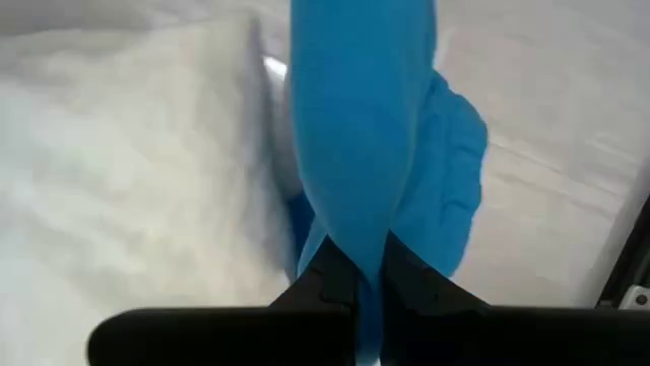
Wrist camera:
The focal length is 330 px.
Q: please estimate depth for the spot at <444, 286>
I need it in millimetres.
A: ~66 millimetres
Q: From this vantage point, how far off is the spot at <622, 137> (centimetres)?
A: ~26.7 centimetres
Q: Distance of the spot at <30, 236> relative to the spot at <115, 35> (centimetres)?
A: ~13.7 centimetres
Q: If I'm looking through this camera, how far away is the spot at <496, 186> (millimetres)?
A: ~258 millimetres
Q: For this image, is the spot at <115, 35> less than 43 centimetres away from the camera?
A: yes
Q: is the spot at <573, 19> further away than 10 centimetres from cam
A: yes
